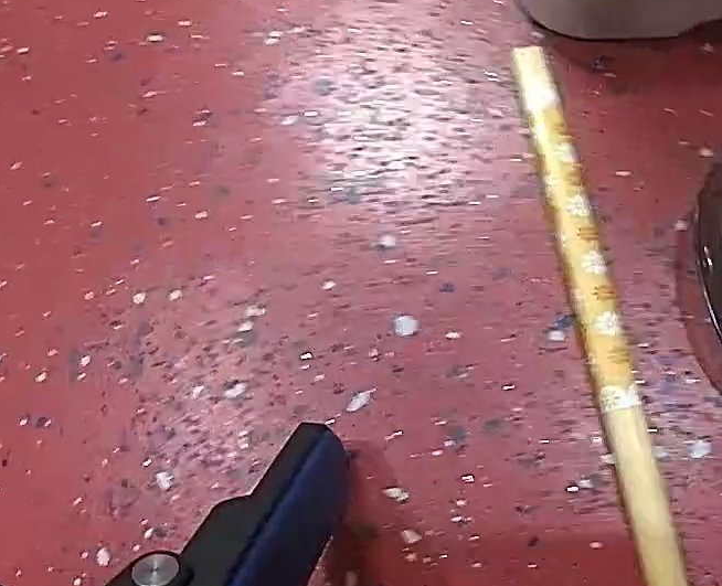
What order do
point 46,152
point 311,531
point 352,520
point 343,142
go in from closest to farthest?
point 311,531 → point 352,520 → point 343,142 → point 46,152

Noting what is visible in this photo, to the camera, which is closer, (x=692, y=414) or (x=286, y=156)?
(x=692, y=414)

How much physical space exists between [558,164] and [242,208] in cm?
7.2

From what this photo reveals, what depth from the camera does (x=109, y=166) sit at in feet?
0.565

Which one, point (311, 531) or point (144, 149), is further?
point (144, 149)

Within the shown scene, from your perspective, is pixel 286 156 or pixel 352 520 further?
pixel 286 156

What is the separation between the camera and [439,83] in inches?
6.07

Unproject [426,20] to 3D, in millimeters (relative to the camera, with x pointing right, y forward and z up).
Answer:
(14, 162, 68)

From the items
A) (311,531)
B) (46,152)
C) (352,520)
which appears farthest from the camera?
(46,152)

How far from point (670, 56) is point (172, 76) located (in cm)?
13.1

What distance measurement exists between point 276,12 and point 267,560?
0.142 metres

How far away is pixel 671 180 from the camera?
131mm

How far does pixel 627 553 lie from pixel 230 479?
79 mm

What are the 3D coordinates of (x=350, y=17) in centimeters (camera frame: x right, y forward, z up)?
(-0.5, 16.9, 7.1)

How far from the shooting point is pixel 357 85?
16.0cm

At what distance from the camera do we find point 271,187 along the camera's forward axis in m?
0.156

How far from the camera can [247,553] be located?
0.087m

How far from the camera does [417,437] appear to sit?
0.419 ft

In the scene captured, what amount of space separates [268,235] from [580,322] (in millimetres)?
70

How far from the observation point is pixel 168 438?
14.2 cm

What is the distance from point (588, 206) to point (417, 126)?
0.143 ft

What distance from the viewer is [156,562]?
8.5 centimetres

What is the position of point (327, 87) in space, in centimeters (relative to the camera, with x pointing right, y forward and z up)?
(-1.0, 16.2, 4.9)
